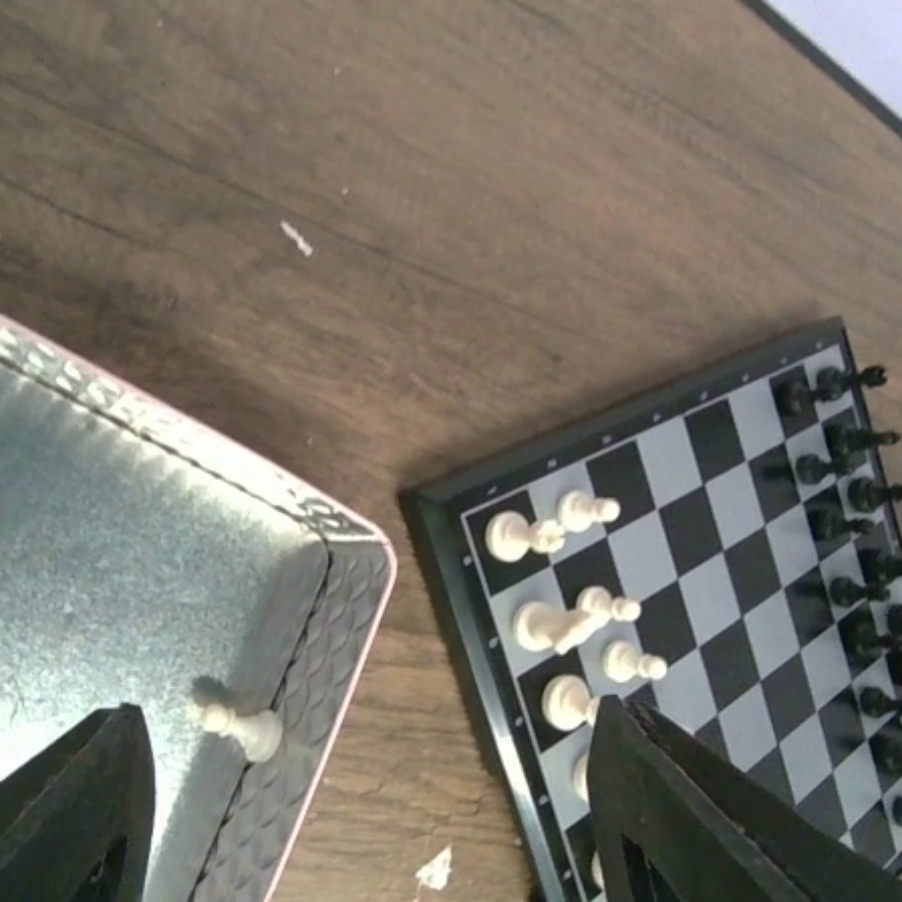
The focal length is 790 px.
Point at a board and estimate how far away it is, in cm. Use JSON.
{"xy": [711, 546], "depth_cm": 34.8}
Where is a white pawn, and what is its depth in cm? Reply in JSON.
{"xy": [627, 663], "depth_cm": 30.6}
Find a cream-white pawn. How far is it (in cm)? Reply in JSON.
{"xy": [582, 508], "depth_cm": 30.1}
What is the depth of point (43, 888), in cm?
6.6
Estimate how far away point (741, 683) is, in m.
0.351
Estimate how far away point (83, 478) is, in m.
0.237
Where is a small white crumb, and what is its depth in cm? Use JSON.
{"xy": [433, 874], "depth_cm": 28.8}
